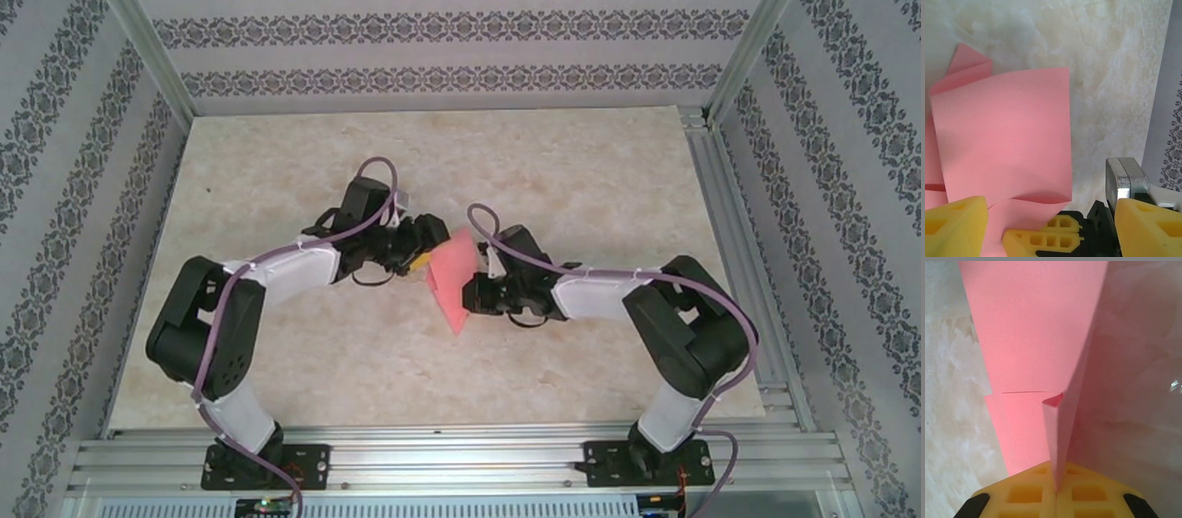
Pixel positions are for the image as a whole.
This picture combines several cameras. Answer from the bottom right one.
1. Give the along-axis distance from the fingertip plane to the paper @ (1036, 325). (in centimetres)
5.4
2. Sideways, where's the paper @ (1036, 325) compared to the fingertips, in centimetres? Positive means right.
-1.2
